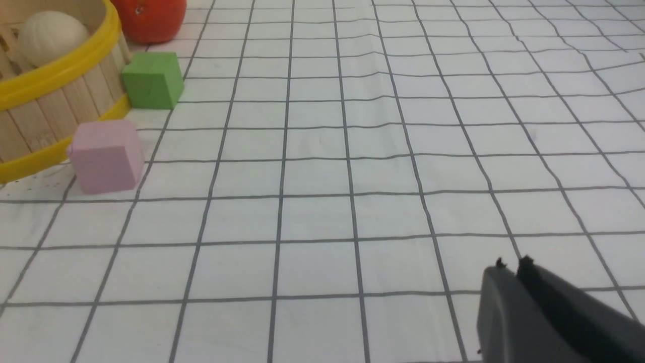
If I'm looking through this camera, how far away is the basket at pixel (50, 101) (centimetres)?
About 31.2 centimetres.

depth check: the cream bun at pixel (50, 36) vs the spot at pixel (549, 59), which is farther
The spot at pixel (549, 59).

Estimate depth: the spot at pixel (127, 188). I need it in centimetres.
About 31.3 centimetres.

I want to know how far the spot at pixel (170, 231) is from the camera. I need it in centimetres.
About 28.5 centimetres.

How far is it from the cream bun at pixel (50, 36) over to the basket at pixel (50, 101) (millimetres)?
About 90 millimetres.

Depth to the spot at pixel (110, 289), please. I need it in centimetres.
About 25.4 centimetres.

